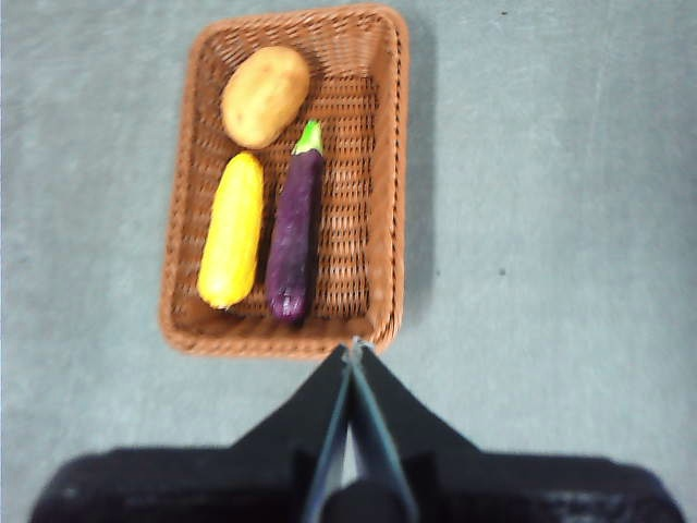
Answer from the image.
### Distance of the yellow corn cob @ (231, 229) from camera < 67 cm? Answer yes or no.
yes

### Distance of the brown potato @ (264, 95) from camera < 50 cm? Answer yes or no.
yes

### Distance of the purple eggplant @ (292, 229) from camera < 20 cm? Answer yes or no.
no

